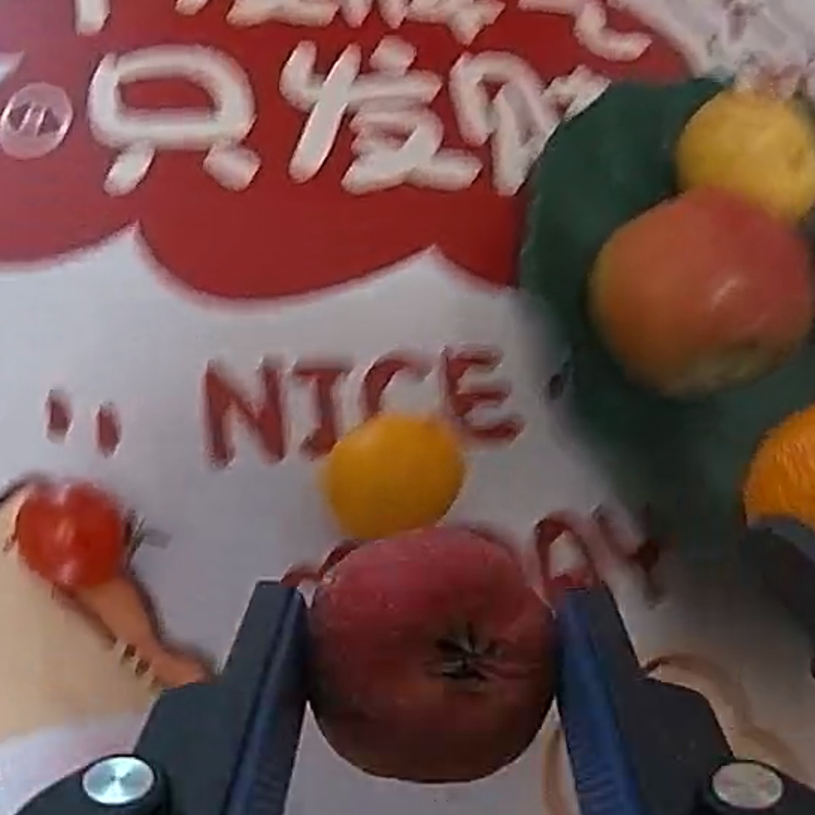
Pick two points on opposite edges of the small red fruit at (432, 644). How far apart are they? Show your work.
Actual size ≈ 3.3 cm
Edge pixels: (430, 527), (435, 781)
Size in the image = √((435 − 430)² + (781 − 527)²) = 254 px
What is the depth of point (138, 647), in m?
0.21
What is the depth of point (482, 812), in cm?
21.0
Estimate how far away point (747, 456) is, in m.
0.28
